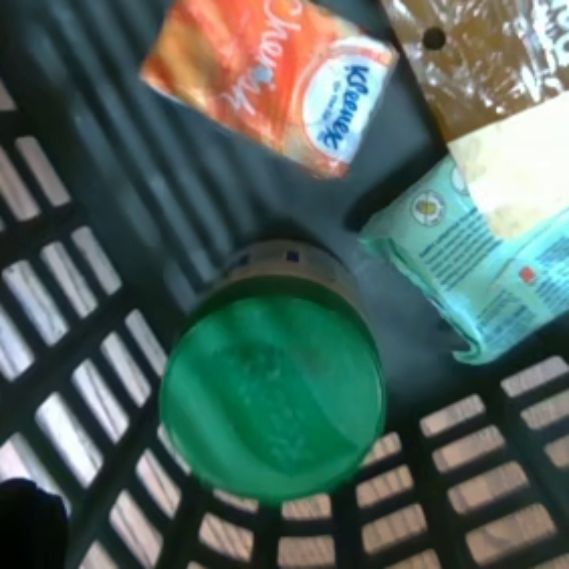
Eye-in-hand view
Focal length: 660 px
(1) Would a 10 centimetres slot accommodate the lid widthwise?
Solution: yes
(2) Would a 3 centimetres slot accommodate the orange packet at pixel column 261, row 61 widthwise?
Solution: no
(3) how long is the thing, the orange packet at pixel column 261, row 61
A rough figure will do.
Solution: 7 centimetres
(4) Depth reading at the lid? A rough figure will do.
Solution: 17 centimetres
